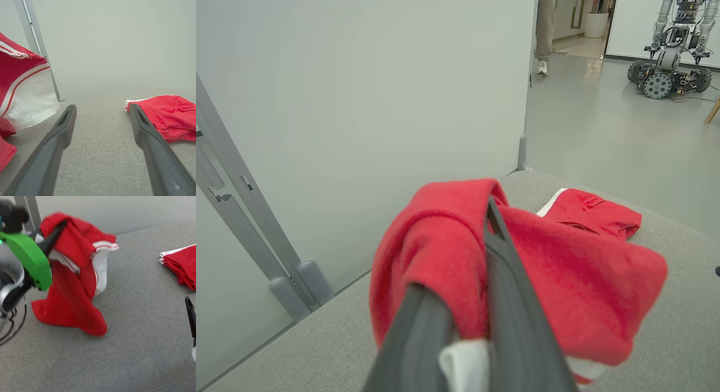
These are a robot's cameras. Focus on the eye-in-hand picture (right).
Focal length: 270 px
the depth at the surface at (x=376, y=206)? The depth of the surface at (x=376, y=206) is 0.749 m.
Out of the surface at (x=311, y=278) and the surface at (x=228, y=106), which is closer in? Comparing how far the surface at (x=311, y=278) and the surface at (x=228, y=106) are from the camera, the nearer is the surface at (x=228, y=106).
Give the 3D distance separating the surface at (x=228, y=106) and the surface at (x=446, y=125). The distance separating the surface at (x=228, y=106) and the surface at (x=446, y=125) is roughly 0.519 m.
